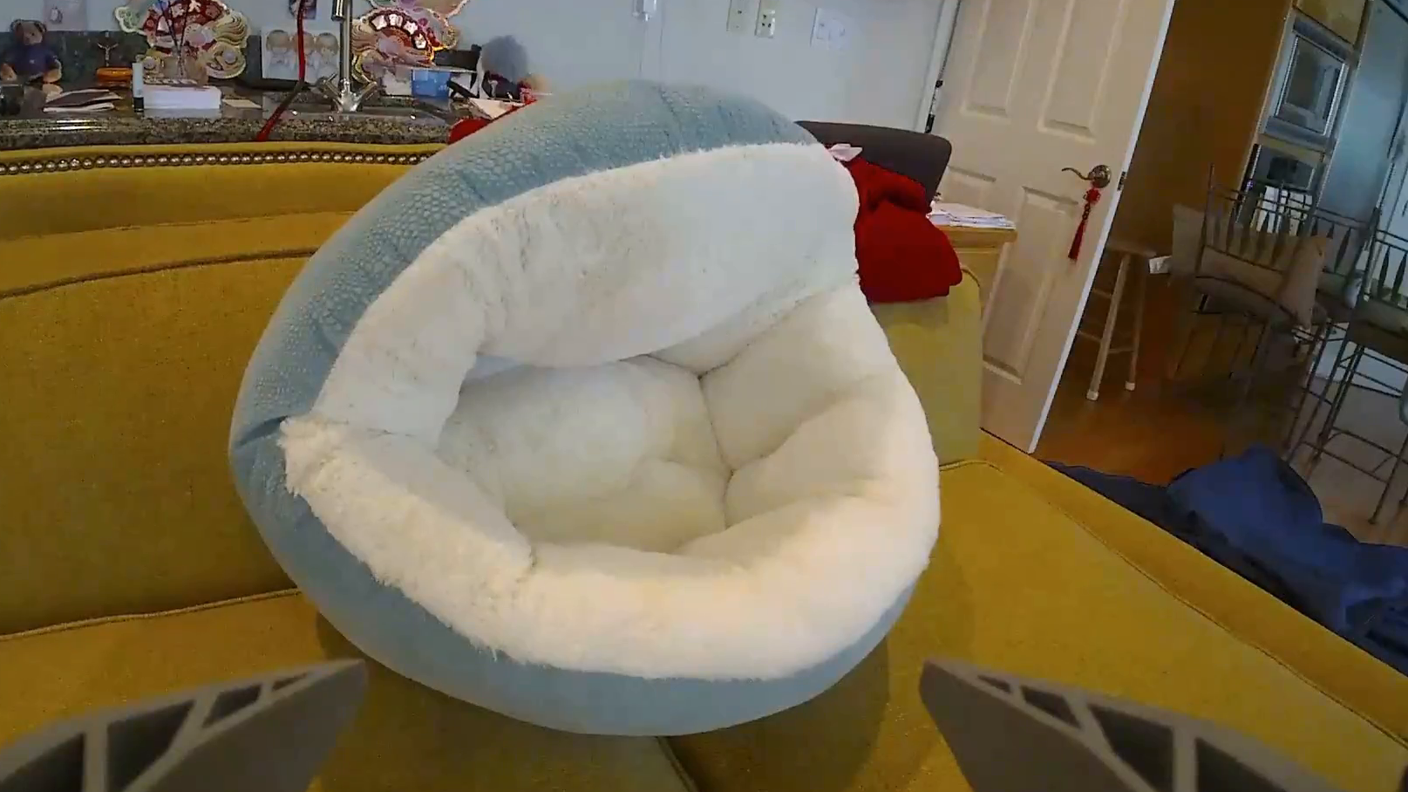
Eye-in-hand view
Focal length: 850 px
From the image, the width of the white plush near (622, 431) is estimated at 24.5 centimeters.
The estimated depth of the white plush near (622, 431) from the camera is 63.6 centimeters.
